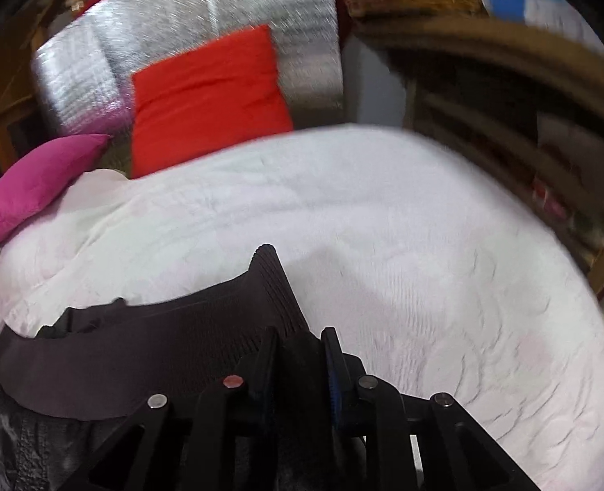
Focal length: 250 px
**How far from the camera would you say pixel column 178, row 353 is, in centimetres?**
12.9

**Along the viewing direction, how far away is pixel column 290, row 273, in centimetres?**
20.5

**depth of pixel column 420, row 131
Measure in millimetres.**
717

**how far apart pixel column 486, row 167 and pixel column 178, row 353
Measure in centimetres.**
71.8

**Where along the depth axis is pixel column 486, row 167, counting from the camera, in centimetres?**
49.8

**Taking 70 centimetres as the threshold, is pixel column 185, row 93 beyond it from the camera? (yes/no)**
no

